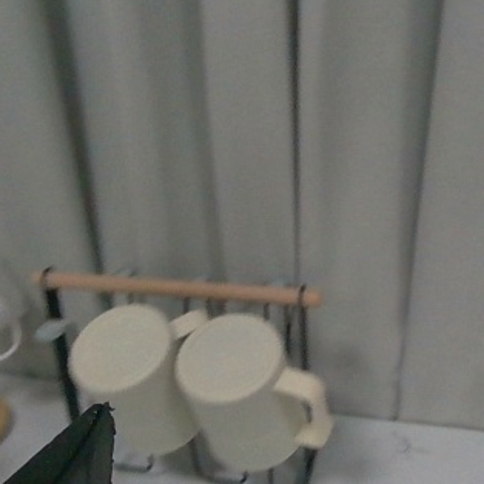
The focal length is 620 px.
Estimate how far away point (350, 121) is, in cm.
45.2
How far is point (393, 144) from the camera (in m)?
0.457
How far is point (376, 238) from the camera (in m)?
0.497
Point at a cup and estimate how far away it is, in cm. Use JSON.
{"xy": [259, 409], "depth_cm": 41.0}
